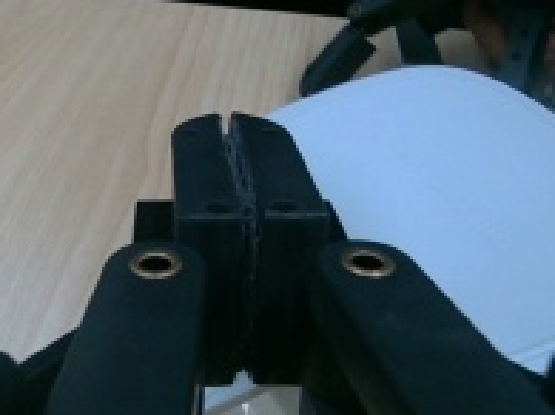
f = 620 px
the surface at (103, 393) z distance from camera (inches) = 2.2
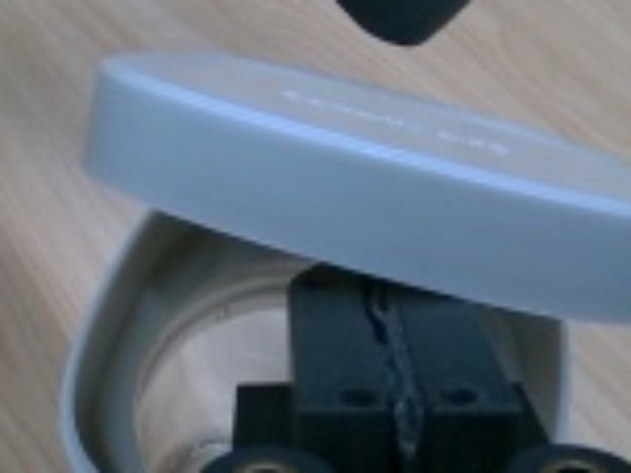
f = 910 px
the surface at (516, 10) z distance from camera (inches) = 15.2
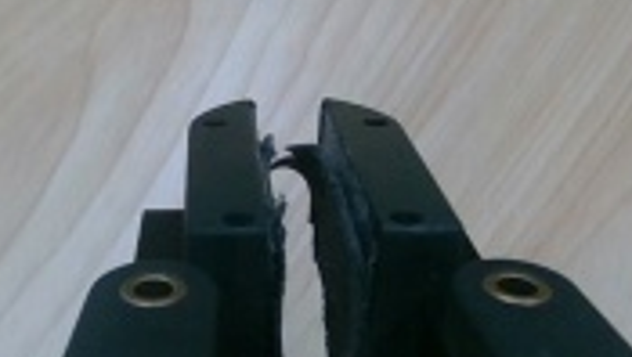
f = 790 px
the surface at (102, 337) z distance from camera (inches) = 2.7
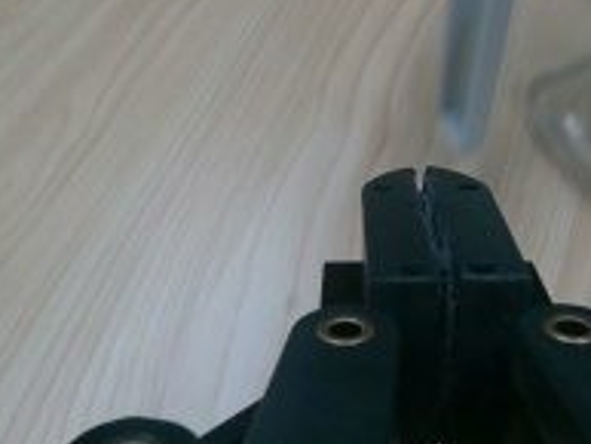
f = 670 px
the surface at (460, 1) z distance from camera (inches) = 6.8
